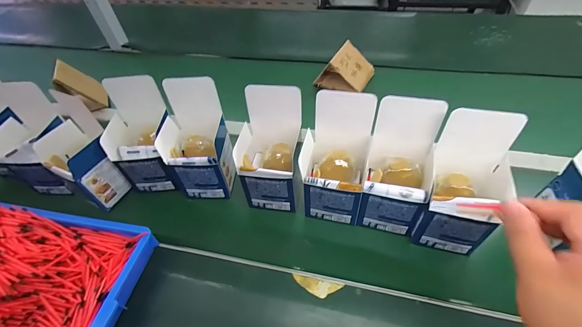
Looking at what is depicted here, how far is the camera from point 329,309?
1.229 ft

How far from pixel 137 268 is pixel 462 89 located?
872 mm

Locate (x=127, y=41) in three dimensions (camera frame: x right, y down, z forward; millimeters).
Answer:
(-513, -381, 896)

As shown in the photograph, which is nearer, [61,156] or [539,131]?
[61,156]

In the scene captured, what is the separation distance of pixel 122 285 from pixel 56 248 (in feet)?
0.436

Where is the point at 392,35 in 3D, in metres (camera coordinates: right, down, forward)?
(0.295, -0.371, 0.843)

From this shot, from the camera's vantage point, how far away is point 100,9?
0.796m

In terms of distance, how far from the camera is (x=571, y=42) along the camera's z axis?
667mm

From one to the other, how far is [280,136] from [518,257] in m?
0.316

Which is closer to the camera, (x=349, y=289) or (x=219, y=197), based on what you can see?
(x=349, y=289)

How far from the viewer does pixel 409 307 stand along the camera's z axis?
36.9 centimetres

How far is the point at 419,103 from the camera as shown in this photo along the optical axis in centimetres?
36.7

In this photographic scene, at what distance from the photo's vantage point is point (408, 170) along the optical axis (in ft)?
1.304

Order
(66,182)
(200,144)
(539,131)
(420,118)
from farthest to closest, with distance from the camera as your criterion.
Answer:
(539,131), (66,182), (200,144), (420,118)

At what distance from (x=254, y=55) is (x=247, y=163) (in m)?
0.454

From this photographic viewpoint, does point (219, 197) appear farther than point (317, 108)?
Yes

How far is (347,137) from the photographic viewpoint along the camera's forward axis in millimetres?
419

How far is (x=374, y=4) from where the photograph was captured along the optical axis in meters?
2.368

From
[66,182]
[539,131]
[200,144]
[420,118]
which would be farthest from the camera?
[539,131]

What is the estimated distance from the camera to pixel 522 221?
0.777 ft

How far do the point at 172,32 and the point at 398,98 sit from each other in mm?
841

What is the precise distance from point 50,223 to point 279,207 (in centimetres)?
35.4

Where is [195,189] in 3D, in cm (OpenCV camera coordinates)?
(-16.5, 4.6, 49.1)
